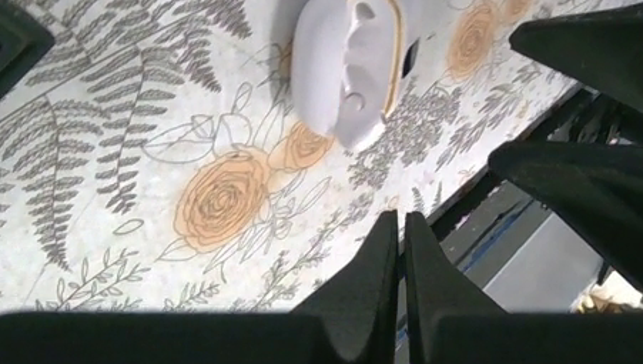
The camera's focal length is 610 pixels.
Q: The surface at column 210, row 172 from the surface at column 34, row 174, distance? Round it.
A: About 6cm
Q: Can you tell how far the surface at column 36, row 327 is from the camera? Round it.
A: About 4cm
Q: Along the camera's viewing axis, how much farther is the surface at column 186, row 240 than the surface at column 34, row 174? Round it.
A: About 5cm
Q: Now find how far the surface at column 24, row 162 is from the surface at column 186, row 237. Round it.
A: About 7cm
